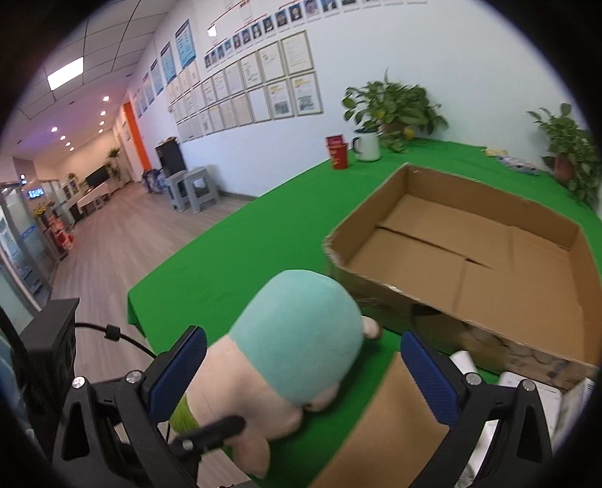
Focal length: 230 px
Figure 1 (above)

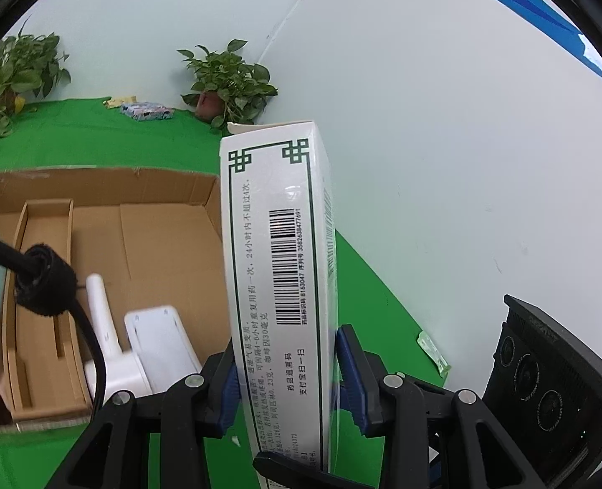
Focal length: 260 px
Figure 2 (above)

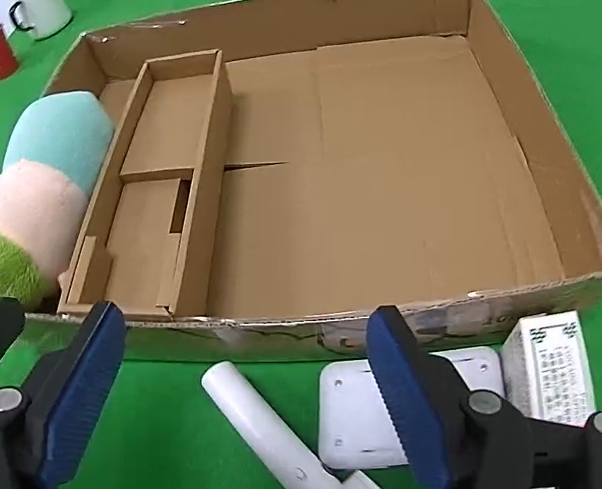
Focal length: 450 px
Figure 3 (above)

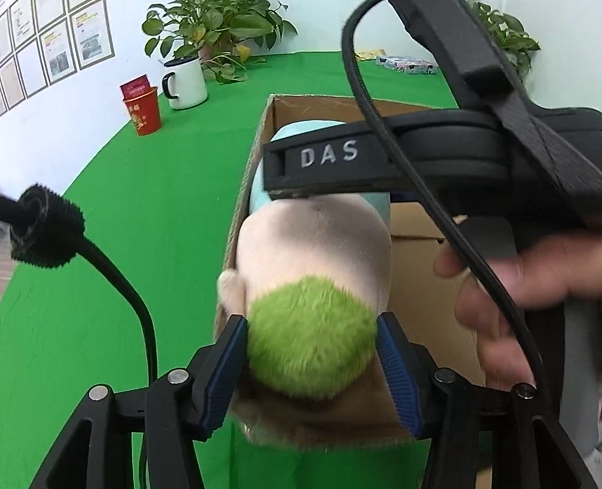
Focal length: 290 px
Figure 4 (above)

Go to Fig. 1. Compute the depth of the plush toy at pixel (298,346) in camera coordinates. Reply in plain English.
From the lens, the plush toy at pixel (298,346) is about 14.7 cm away.

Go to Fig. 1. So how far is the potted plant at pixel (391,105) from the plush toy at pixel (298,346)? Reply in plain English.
The vector from the potted plant at pixel (391,105) to the plush toy at pixel (298,346) has a length of 93.6 cm.

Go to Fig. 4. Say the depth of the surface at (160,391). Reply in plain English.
The range from the camera to the surface at (160,391) is 6.7 cm.

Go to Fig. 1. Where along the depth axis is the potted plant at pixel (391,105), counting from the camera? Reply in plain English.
The potted plant at pixel (391,105) lies at roughly 71.3 cm from the camera.

